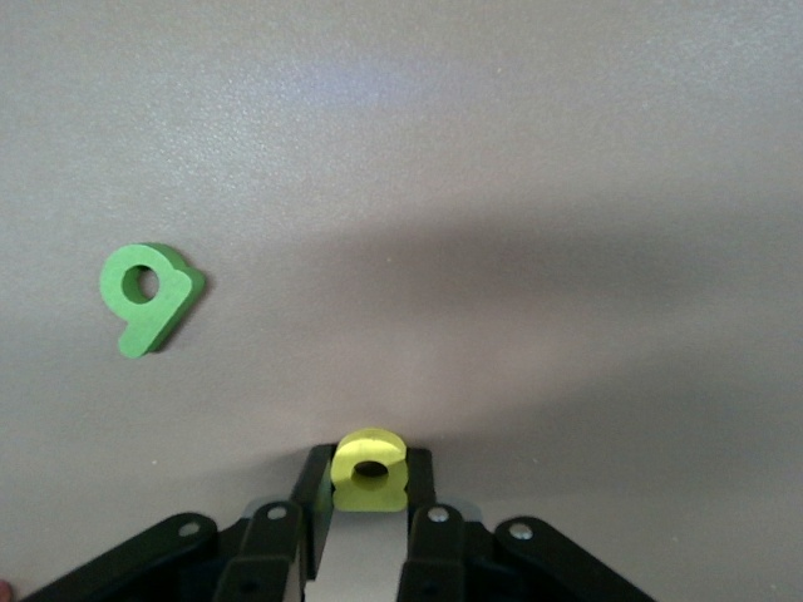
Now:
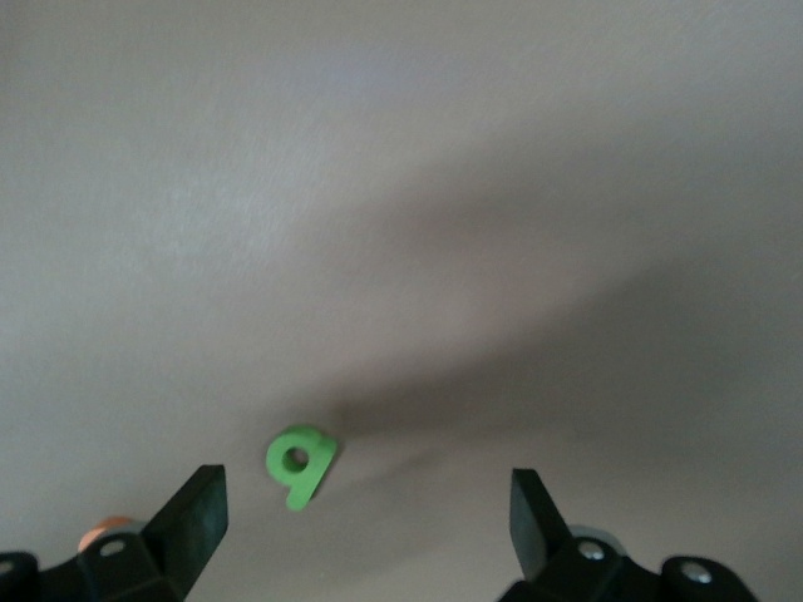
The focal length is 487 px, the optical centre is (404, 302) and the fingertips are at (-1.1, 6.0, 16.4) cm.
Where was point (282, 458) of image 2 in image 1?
[124, 277]
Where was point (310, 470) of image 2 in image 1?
[158, 304]
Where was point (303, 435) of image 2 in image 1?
[157, 252]
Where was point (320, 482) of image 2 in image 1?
[169, 325]
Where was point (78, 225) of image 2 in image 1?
out of view
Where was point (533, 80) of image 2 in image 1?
out of view
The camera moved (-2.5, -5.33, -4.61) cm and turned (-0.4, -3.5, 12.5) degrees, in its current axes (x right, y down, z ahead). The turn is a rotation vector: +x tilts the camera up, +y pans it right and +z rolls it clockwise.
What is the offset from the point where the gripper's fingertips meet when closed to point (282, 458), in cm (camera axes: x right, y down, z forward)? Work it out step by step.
Same point in image 1: (124, 277)
Lens distortion: small
Without the rotation = (124, 277) rotated by (0.4, 3.5, -12.5) degrees = (163, 331)
Disparity in y = 331 - 458 = -127 px
Pixels from centre = 331 - 302 = 29 px
Depth = (focal length * move down - pixels from centre * move ahead) / disparity = (487 * (-5.33) - 29 * (-4.61)) / (-127) = (-2595.71 - (-133.69)) / (-127) = -2462.02 / (-127) = 19.4 cm
Right of the camera = (x - centre x) * depth / focal length = (282 - 404) * 19.4 / 487 = -4.9 cm
Down from the camera = (y - centre y) * depth / focal length = (458 - 302) * 19.4 / 487 = 6.2 cm
From the fingertips = (right, down, depth) - fingertips = (-4.9, 6.2, 19.4) - (-1.1, 6.0, 16.4) = (-3.8, 0.2, 3.0) cm
Between the fingers? no
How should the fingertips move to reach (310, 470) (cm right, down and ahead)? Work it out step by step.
Same point in image 1: (158, 304)
Lens distortion: small
Without the rotation = (158, 304) rotated by (0.4, 3.5, -12.5) degrees = (200, 349)
Disparity in y = 349 - 470 = -121 px
Pixels from centre = 349 - 302 = 47 px
Depth = (focal length * move down - pixels from centre * move ahead) / disparity = (487 * (-5.33) - 47 * (-4.61)) / (-121) = (-2595.71 - (-216.67)) / (-121) = -2379.04 / (-121) = 19.7 cm
Right of the camera = (x - centre x) * depth / focal length = (310 - 404) * 19.7 / 487 = -3.8 cm
Down from the camera = (y - centre y) * depth / focal length = (470 - 302) * 19.7 / 487 = 6.8 cm
From the fingertips = (right, down, depth) - fingertips = (-3.8, 6.8, 19.7) - (-1.1, 6.0, 16.4) = (-2.7, 0.8, 3.3) cm
Between the fingers? no
